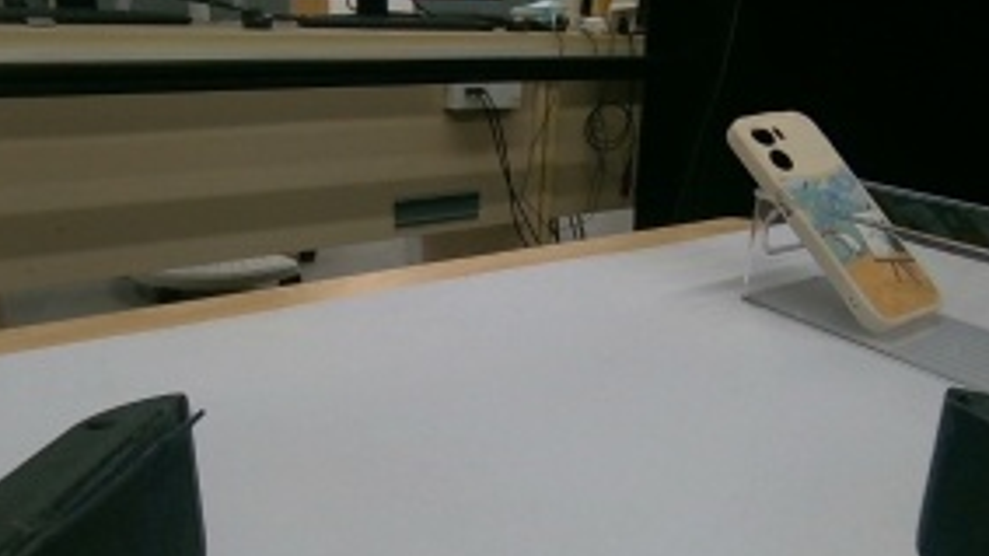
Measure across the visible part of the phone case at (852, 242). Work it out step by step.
True size ~ 16.3 cm
Edge pixels: (759, 117), (910, 319)
Size in pixels = sqrt((910 - 759)**2 + (319 - 117)**2) = 252 px
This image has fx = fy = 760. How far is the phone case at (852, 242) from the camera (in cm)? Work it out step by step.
Depth = focal length * true size / size in pixels = 760 * 16.3 / 252 = 49.2 cm
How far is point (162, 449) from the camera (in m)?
0.08
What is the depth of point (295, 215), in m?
1.54
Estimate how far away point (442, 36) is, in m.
1.50
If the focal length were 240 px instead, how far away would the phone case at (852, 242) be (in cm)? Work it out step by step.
Depth = focal length * true size / size in pixels = 240 * 16.3 / 252 = 15.5 cm
